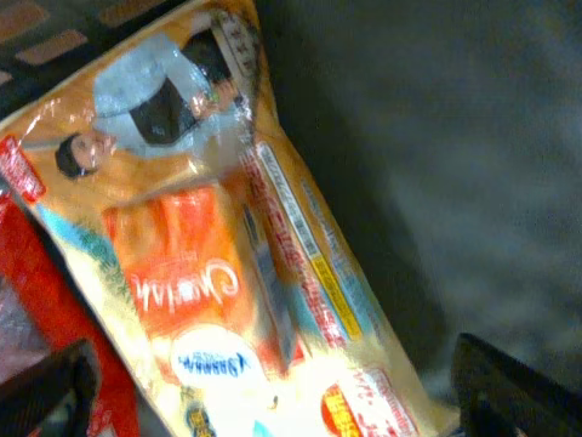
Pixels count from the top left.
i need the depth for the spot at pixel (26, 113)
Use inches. 6.0 in.
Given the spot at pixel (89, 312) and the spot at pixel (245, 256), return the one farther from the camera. The spot at pixel (89, 312).
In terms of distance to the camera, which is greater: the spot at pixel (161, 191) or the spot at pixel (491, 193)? The spot at pixel (491, 193).
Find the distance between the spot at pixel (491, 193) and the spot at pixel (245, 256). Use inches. 4.6 in.
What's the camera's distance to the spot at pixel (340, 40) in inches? 6.7 in.
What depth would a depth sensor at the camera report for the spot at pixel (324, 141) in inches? 7.0 in.
